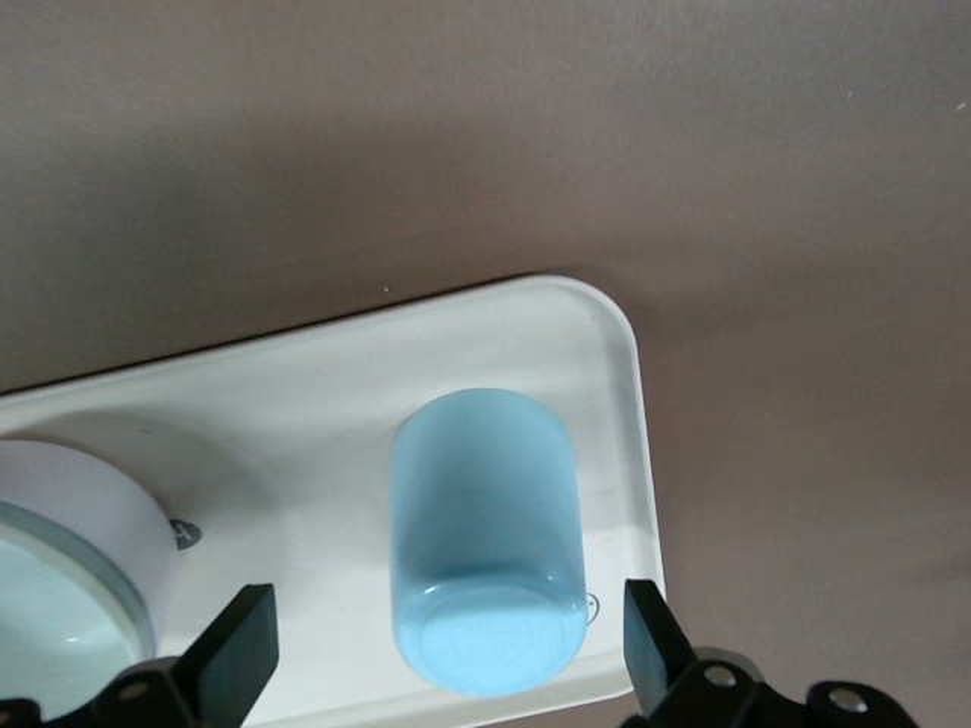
Prompt: The light blue cup located at (x=487, y=537) sideways from the fingers: how far? I need it in millimetres. Use signs: + is right.
Response: +10

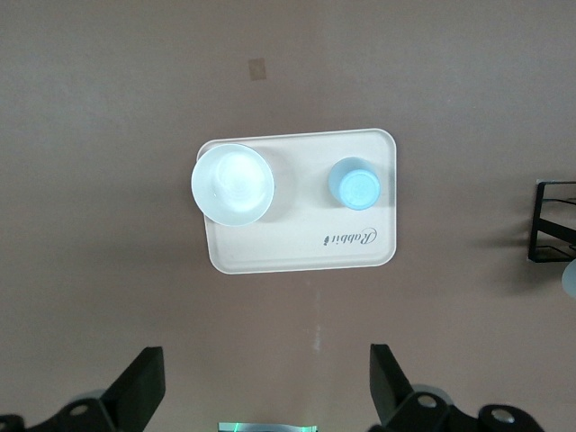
Prompt: The tray located at (x=307, y=231) sideways from the fingers: how far? I need it in millimetres. Positive means right.
Response: +37

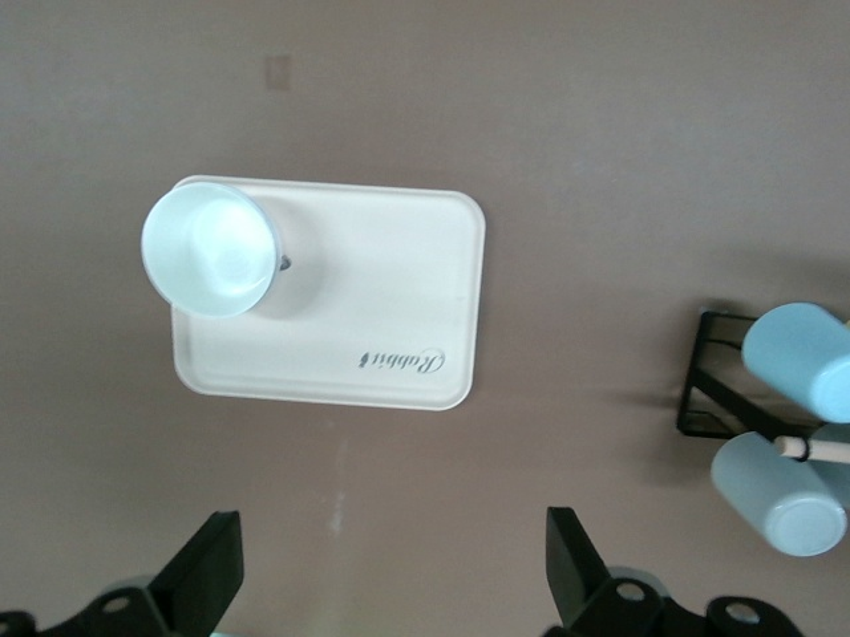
Prompt: The light blue cup located at (x=794, y=348) sideways from the fingers: how far? I need it in millimetres. Count right as positive.
Response: +290

